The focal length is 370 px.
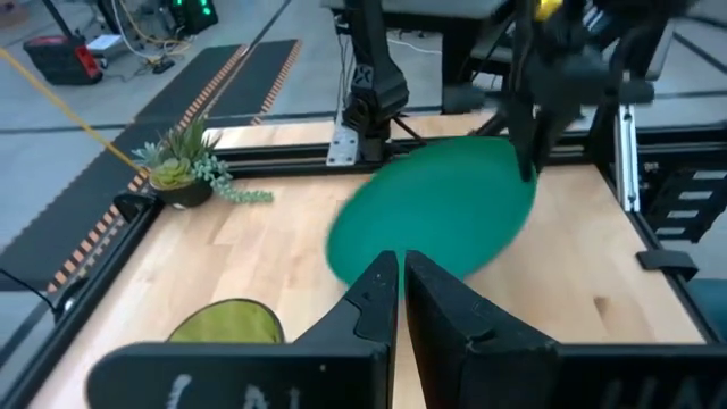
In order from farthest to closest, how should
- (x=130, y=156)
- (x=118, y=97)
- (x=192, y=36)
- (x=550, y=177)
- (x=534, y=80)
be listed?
(x=192, y=36)
(x=118, y=97)
(x=130, y=156)
(x=550, y=177)
(x=534, y=80)

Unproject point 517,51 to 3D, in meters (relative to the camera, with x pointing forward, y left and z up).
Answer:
(0.328, -0.135, 0.140)

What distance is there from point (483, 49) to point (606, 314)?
0.603 m

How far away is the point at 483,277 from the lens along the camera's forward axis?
45.5 cm

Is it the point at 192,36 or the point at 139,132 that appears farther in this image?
the point at 192,36

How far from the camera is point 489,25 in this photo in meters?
0.762

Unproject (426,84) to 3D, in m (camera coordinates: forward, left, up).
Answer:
(2.462, -0.401, 0.828)

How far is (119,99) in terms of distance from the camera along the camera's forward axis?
2.988m

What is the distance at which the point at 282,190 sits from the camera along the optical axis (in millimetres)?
625

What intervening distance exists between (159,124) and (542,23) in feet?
9.269

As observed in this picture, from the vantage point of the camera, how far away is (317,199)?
599 mm

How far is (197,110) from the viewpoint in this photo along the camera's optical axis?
268.5 centimetres

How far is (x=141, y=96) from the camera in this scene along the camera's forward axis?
9.776 ft

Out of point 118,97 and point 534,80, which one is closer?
point 534,80

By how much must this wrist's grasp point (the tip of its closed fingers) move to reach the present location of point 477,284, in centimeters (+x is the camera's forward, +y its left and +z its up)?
(33.8, -12.5, -7.4)

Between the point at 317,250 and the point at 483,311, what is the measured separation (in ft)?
1.515

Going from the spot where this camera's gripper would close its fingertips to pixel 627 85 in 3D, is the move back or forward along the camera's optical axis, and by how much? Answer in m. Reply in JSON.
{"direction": "forward", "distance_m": 0.205}

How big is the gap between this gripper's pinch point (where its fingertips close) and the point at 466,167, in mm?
326

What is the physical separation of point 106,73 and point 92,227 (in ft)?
7.737

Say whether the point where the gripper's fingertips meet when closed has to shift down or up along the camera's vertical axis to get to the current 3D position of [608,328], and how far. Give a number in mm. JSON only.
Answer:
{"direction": "down", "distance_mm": 110}

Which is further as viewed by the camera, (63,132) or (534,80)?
(63,132)

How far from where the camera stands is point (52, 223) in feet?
6.279

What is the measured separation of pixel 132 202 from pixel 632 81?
2.263 feet

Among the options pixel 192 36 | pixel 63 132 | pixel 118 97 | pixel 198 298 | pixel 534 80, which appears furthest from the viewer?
pixel 192 36

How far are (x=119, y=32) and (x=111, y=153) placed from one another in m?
2.088

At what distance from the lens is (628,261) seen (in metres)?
0.447

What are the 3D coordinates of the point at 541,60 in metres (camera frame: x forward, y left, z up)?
(0.301, -0.144, 0.121)
